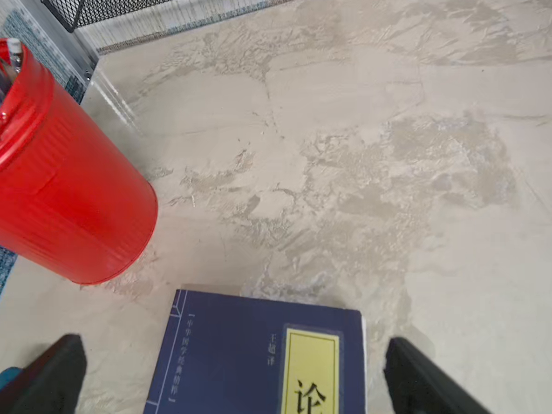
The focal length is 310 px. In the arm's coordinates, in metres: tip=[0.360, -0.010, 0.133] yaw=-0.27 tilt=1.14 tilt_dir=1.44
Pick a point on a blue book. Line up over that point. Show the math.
Blue book: pixel (240, 388)
Going straight down, the gripper lands at: (288, 386)
Error right in the image ≈ -0.027 m
Error up in the image ≈ 0.000 m
Image right, in the arm's axes = (cos(yaw), sin(yaw)) = (cos(-0.27), sin(-0.27)) = (0.964, -0.267)
Image up, in the arm's axes = (-sin(yaw), cos(yaw)) = (0.267, 0.964)
Move = error right × image right + error up × image up = -0.027 × (0.964, -0.267) + 0.000 × (0.267, 0.964) = (-0.026, 0.007) m
Target = tip + move = (0.360, -0.010) + (-0.026, 0.007) = (0.334, -0.003) m
Distance to move = √((-0.026)² + 0.007²) = 0.027 m
Lined up before the move (within 0.02 m)? 0.027 ≥ 0.02, so no
